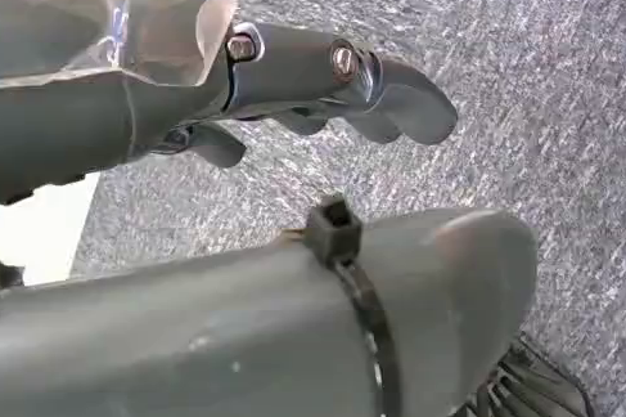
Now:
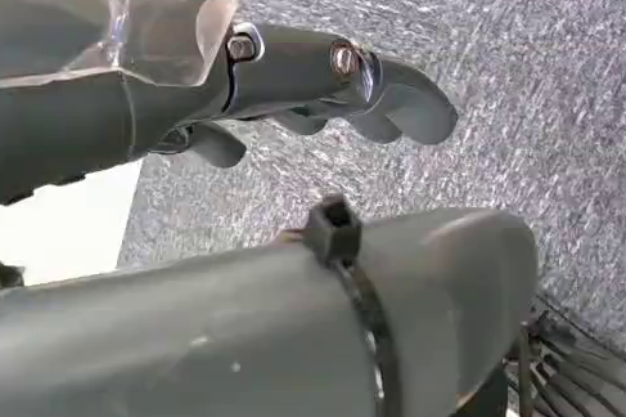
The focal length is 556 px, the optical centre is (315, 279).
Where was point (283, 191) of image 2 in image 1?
[250, 197]
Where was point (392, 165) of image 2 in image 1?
[361, 180]
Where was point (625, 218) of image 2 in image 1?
[582, 249]
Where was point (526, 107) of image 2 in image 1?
[494, 134]
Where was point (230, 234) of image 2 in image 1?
[194, 237]
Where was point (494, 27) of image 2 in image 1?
[467, 53]
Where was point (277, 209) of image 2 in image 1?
[242, 215]
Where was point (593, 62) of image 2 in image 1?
[559, 96]
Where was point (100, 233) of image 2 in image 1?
[58, 227]
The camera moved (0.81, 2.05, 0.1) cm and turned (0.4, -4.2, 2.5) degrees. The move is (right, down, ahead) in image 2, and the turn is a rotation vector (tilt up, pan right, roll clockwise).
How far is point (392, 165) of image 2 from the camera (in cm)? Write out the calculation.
In image 1: (361, 180)
Lens distortion: small
With the camera's turn undone = (361, 180) rotated by (-0.4, 4.2, -2.5) degrees = (398, 180)
Disparity in y = 180 − 165 = 15 px
Pixels from centre = 180 − 279 = -99 px
Depth = (focal length × move down − pixels from centre × move ahead) ÷ disparity = (556 × 2.05 − (-99) × 0.1) ÷ 15 = (1139.8 − (-9.9)) ÷ 15 = 1149.7 ÷ 15 = 76.6 cm
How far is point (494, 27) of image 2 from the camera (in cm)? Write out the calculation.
In image 1: (467, 53)
Lens distortion: small
With the camera's turn undone = (467, 53) rotated by (-0.4, 4.2, -2.5) degrees = (501, 45)
Disparity in y = 45 − 27 = 18 px
Pixels from centre = 45 − 279 = -234 px
Depth = (focal length × move down − pixels from centre × move ahead) ÷ disparity = (556 × 2.05 − (-234) × 0.1) ÷ 18 = (1139.8 − (-23.4)) ÷ 18 = 1163.2 ÷ 18 = 64.6 cm
